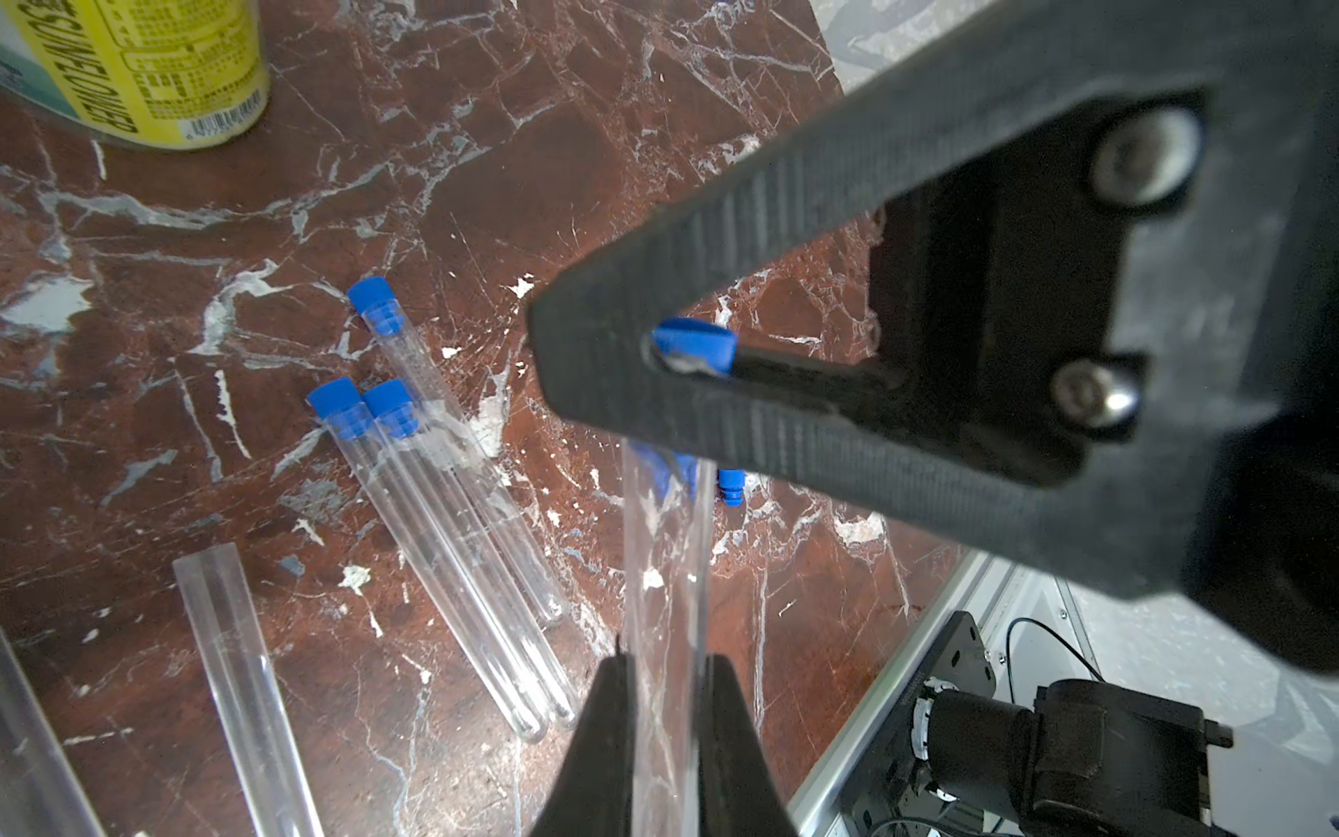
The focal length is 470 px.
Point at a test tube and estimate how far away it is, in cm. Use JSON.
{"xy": [374, 300], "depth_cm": 19.2}
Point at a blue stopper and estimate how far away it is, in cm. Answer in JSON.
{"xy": [388, 399], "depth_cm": 18.8}
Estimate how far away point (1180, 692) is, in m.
0.516
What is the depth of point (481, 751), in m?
0.193
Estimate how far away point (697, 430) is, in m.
0.060
